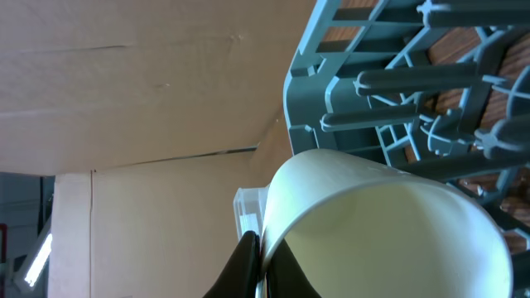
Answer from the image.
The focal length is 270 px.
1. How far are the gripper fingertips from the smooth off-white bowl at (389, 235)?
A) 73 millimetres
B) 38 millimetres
A
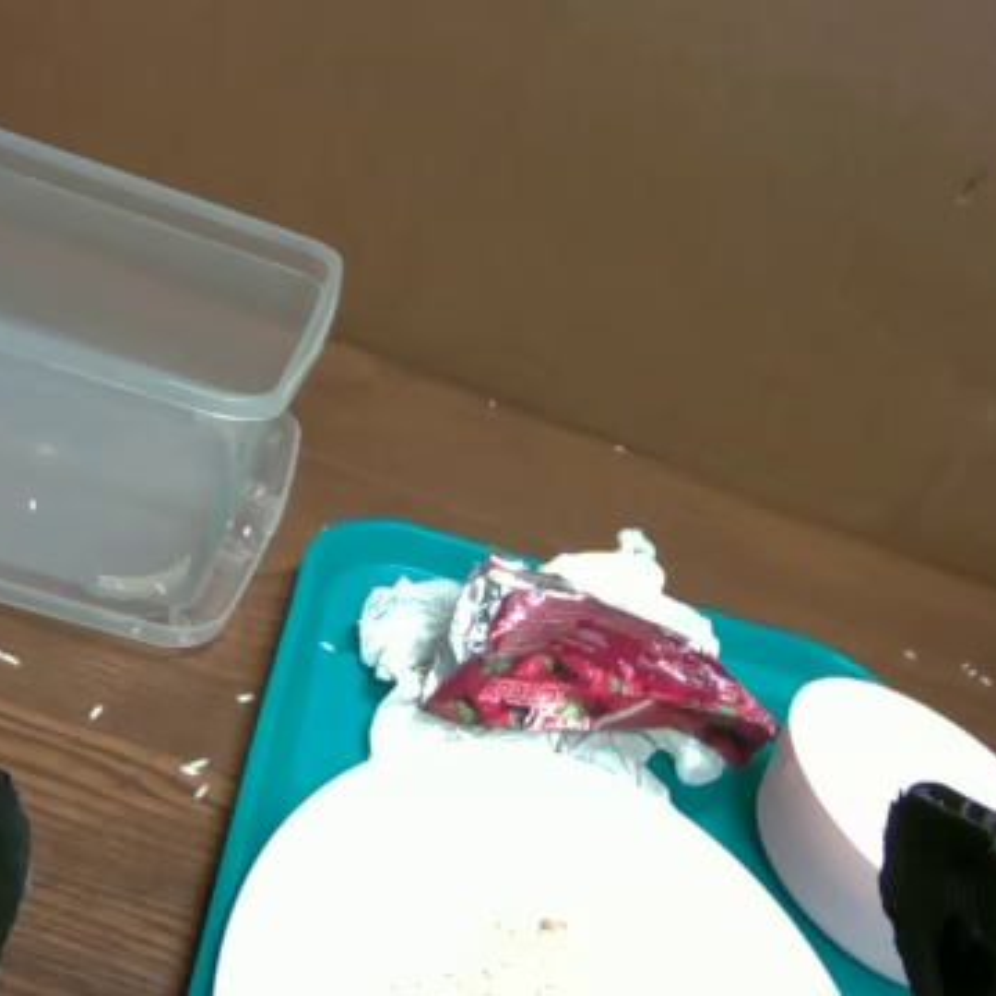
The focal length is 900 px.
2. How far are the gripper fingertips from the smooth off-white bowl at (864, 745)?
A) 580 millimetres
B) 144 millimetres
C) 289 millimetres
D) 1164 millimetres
C
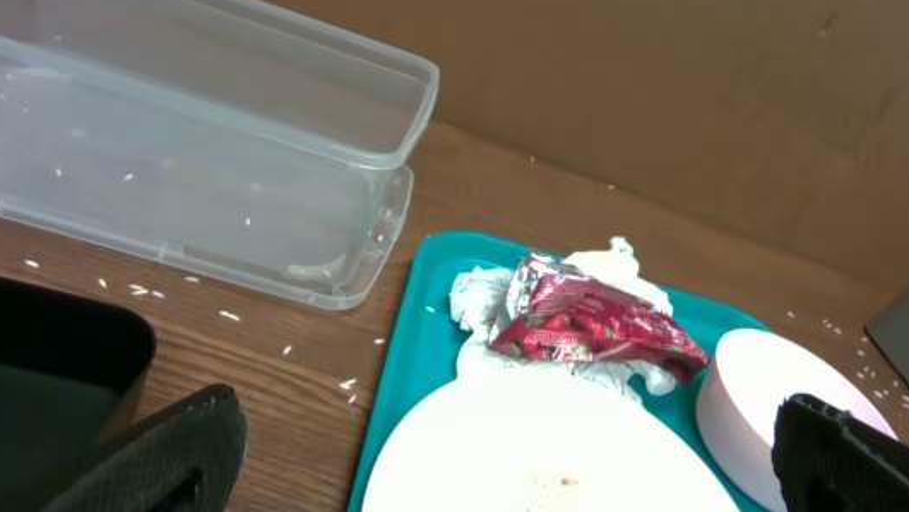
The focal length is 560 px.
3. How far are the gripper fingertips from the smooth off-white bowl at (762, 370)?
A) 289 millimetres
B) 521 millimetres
A
